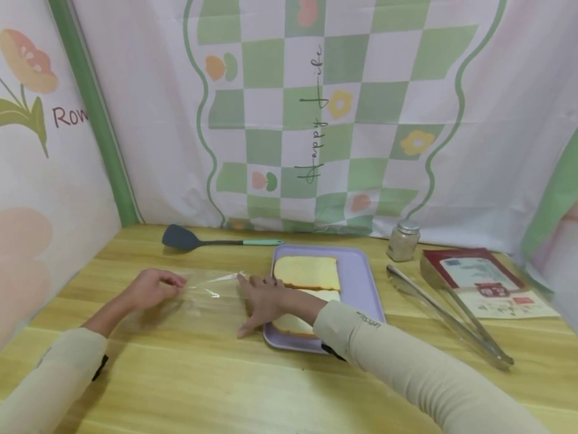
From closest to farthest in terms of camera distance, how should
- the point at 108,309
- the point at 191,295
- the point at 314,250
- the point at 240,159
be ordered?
1. the point at 108,309
2. the point at 191,295
3. the point at 240,159
4. the point at 314,250

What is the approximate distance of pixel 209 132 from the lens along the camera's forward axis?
62.5 cm

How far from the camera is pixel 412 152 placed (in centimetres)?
66.8

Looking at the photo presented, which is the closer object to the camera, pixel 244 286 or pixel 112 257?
pixel 244 286

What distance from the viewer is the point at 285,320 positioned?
536 mm

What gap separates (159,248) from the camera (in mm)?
741

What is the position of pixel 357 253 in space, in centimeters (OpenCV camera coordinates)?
(16.2, 9.7, 73.8)

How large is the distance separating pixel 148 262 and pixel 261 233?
1.046ft

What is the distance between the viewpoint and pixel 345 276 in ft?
2.16

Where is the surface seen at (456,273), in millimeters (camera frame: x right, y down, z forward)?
(354, 135, 692)

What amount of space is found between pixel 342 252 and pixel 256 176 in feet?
0.97

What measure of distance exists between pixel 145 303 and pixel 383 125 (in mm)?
614

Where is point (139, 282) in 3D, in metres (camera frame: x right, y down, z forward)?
(-0.275, 0.135, 0.494)

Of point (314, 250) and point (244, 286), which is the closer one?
point (244, 286)

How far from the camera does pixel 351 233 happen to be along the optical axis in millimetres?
832

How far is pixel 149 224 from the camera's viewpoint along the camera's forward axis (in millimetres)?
828

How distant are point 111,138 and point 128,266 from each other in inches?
14.34

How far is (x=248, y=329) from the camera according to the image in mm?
516

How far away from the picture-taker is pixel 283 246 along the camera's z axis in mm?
752

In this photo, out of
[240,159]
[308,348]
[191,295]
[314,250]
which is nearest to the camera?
[308,348]

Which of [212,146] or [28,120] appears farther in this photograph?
[212,146]

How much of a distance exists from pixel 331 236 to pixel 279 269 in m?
0.22

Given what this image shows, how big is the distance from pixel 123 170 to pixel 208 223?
11.12 inches
